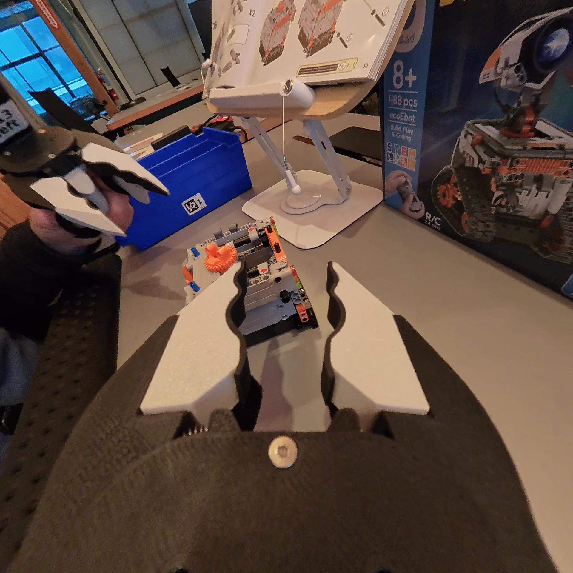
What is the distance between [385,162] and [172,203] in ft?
1.212

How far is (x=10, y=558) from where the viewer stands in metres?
0.172

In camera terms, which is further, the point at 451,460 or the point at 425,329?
the point at 425,329

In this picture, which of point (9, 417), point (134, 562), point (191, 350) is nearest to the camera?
point (134, 562)

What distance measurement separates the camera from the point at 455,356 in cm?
19.9

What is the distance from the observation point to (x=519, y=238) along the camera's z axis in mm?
211

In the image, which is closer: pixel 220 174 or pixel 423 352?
pixel 423 352

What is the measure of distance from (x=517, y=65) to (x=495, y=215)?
108 mm

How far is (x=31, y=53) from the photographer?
4.204m

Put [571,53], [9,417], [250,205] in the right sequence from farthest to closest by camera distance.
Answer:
[250,205] > [9,417] > [571,53]

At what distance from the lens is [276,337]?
0.259 m

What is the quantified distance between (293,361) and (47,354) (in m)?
0.324

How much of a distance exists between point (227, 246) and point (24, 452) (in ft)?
0.898

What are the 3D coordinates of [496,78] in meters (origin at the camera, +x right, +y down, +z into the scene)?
(0.147, -0.145, 0.168)

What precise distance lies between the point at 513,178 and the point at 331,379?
0.233m

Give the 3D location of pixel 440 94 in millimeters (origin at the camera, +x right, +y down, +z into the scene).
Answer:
(133, -166, 207)

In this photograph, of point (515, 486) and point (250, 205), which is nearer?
point (515, 486)

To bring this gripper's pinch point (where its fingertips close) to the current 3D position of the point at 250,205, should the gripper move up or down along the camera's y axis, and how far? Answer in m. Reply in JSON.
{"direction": "up", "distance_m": 0.142}

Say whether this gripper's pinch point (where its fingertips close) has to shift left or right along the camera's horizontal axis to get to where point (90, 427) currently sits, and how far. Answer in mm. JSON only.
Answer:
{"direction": "left", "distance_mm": 47}

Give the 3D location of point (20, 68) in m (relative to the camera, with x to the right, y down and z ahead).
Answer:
(-4.690, -3.842, 4.242)

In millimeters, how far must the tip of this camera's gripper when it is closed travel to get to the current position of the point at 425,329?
154

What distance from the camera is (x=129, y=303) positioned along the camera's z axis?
0.372m

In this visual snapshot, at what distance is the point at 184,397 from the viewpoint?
0.063 metres

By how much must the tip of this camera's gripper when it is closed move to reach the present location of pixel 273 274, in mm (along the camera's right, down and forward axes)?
(-11, 5, 34)

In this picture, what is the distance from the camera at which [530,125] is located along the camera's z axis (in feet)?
0.540

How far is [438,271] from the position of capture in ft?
0.843

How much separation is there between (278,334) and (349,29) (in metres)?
0.270
